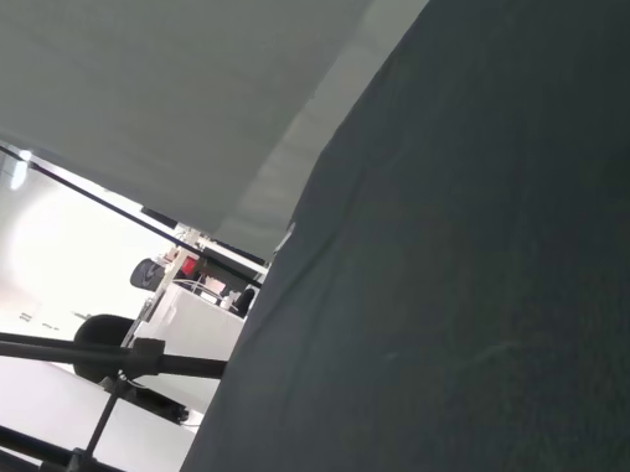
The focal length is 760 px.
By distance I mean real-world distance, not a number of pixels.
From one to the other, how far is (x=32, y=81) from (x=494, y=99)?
1696 mm

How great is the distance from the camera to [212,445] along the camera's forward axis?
23.12 inches

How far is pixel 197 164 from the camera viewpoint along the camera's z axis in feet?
6.664

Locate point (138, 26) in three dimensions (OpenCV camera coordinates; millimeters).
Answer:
(-403, -480, 1768)

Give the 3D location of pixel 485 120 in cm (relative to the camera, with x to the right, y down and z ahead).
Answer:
(8.5, -5.8, 37.6)

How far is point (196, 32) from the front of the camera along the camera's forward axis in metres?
1.783

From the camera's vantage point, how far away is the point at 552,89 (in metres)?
0.311

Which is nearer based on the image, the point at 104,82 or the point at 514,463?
the point at 514,463

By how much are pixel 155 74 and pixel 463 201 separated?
1622 mm

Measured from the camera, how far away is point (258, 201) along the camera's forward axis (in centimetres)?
209.3

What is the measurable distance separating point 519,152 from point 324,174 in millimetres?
521

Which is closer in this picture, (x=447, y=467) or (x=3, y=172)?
(x=447, y=467)

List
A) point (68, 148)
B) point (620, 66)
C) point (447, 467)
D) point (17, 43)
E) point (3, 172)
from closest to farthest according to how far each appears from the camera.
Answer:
point (447, 467) → point (620, 66) → point (17, 43) → point (68, 148) → point (3, 172)

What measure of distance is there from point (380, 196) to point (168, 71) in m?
1.451

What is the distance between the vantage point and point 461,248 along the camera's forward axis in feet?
1.021

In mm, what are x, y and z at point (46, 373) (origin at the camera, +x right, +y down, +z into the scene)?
(-858, 443, 2474)

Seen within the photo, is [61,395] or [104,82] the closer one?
[104,82]

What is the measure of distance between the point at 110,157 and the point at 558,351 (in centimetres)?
193.2

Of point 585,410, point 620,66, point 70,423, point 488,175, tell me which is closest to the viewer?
point 585,410

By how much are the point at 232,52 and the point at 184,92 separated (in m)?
0.167

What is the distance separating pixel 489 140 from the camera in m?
0.352

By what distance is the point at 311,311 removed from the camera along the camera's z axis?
51.7 centimetres

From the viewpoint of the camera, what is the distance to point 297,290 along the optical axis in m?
0.607
